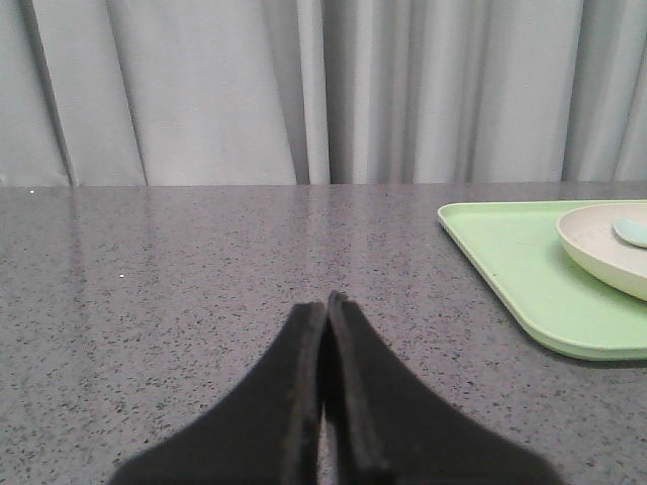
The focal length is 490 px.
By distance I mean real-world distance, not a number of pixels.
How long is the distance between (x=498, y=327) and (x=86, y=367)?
243 millimetres

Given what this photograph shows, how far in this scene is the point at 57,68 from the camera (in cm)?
57.9

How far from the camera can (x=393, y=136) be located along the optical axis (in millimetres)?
665

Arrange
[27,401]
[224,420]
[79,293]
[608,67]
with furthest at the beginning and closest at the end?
[608,67], [79,293], [27,401], [224,420]

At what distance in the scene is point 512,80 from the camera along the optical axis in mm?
629

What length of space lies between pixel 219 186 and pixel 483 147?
35.6cm

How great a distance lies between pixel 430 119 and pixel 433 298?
0.347 meters

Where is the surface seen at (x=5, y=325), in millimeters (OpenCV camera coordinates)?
(-203, 68, 319)

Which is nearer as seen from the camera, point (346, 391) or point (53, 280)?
point (346, 391)

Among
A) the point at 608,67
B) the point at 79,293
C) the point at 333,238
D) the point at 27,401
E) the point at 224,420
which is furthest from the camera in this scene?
the point at 608,67

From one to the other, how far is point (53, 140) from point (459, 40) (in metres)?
0.515

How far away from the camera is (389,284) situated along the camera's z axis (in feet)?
1.210

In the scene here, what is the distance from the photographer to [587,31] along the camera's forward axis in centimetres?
61.7

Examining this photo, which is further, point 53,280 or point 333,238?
point 333,238

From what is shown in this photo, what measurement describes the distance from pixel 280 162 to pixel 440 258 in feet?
0.974

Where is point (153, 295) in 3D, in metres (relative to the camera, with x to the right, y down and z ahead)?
(-0.123, 0.054, 0.356)

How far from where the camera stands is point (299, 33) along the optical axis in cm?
59.8

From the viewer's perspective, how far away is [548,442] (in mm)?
221

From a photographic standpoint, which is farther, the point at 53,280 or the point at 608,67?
the point at 608,67

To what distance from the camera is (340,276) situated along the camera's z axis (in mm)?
383

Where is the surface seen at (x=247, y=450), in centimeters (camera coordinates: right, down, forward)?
(-0.9, 2.8, 6.1)

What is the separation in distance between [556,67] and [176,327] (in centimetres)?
54.6

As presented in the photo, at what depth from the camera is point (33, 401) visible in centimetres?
24.9
